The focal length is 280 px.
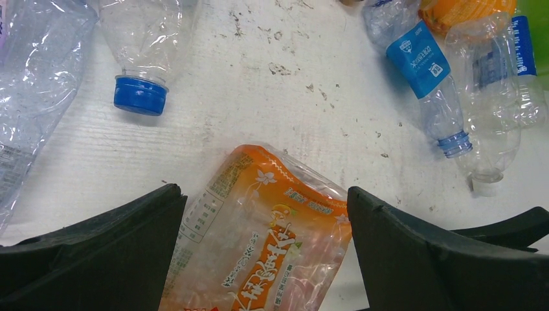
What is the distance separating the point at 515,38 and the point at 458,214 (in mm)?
226

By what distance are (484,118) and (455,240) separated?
364 millimetres

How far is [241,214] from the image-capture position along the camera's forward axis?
181mm

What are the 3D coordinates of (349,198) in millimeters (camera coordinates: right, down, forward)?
(40, 20, 145)

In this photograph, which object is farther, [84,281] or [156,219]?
[156,219]

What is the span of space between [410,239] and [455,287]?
0.82 inches

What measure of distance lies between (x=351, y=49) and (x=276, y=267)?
229 mm

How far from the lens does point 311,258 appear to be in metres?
0.202

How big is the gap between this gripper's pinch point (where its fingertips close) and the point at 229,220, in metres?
0.045

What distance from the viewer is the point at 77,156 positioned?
0.602 feet

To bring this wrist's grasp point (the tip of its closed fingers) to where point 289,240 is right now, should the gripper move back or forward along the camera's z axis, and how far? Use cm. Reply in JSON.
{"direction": "forward", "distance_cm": 4.4}

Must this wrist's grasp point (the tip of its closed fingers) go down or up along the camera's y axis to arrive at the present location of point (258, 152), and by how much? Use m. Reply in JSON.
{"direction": "up", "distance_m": 0.021}

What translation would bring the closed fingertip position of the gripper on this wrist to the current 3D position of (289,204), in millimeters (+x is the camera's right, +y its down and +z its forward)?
(16, 13, 36)

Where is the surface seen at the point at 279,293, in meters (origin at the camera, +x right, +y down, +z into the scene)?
(0.005, 0.095, 0.196)

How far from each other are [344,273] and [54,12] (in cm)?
30.1

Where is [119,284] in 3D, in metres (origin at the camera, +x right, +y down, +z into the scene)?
(-0.049, 0.040, 0.089)

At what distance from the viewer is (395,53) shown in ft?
0.915

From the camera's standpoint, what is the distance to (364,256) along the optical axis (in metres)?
0.122

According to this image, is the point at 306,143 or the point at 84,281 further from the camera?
the point at 306,143

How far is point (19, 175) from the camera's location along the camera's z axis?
16.9cm

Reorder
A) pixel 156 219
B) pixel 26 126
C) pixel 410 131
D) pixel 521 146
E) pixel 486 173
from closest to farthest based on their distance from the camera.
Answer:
pixel 156 219
pixel 26 126
pixel 410 131
pixel 486 173
pixel 521 146

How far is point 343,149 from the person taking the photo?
27.9 centimetres

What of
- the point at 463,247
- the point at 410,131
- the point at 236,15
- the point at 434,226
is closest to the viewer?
the point at 463,247

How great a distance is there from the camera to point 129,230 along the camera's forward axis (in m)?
0.094

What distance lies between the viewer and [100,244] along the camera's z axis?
0.259 ft

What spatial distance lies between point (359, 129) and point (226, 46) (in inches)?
6.07

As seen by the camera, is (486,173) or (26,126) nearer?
(26,126)
